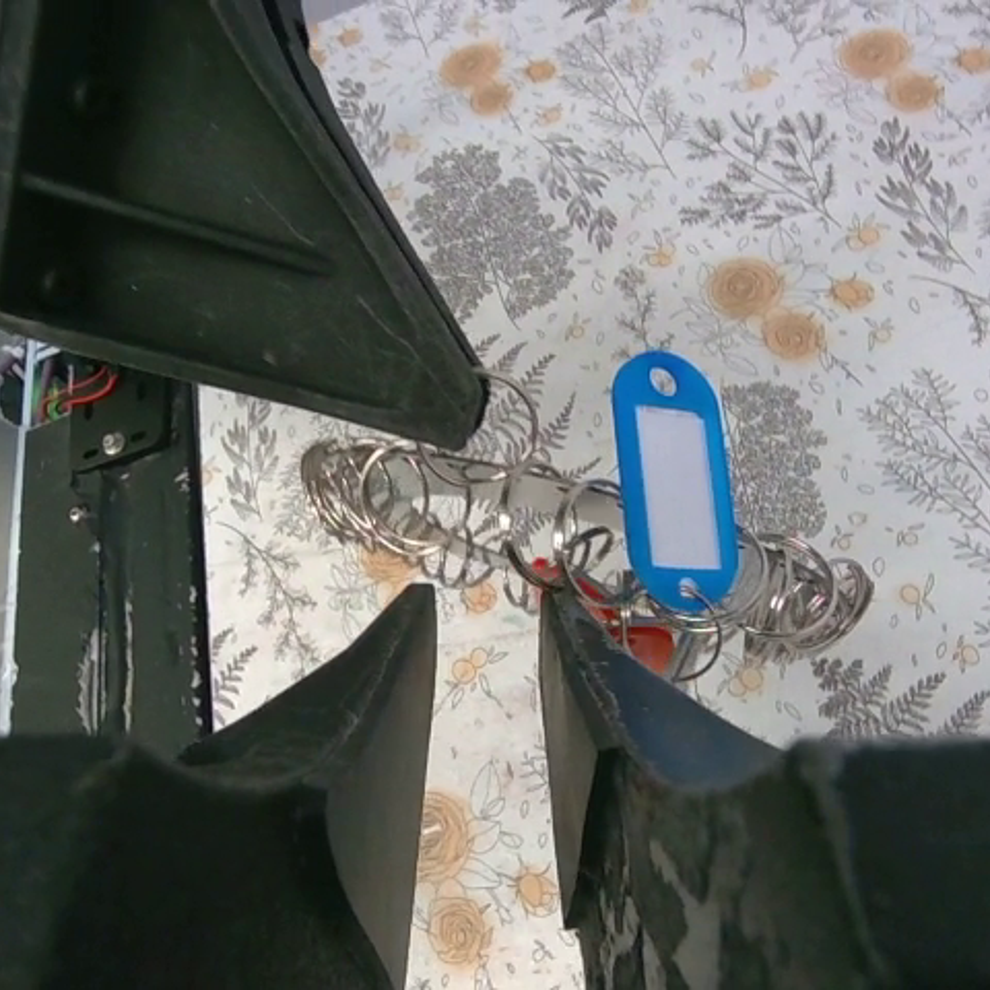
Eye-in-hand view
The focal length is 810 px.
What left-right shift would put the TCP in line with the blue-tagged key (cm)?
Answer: right 3.4 centimetres
